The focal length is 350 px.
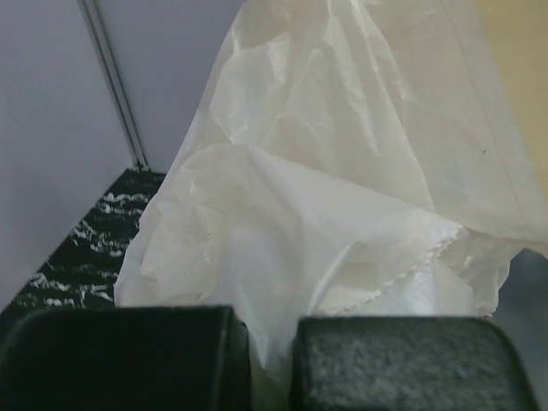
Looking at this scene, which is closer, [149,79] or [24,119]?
[24,119]

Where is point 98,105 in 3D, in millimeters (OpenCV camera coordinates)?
(-414, -236, 836)

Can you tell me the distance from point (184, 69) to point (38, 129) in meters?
0.324

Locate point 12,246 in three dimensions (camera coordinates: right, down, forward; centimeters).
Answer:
(-49.4, 7.8, 66.9)

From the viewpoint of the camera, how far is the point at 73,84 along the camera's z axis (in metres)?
0.751

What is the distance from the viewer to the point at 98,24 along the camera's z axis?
76.3 centimetres

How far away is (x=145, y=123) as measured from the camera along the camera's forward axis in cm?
93.4

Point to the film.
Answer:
[325, 204]

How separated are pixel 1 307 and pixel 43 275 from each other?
8.6cm

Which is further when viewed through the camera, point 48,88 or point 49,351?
point 48,88

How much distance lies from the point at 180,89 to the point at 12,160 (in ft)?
1.239

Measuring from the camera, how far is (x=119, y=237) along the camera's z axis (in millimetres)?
799

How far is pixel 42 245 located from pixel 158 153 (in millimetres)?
380

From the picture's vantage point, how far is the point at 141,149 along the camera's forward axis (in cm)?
99.6

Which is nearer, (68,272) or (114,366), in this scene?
(114,366)

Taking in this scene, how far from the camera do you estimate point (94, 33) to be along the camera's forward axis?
2.536 feet

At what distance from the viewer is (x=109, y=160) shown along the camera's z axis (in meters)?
0.912

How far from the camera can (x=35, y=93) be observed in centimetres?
66.4
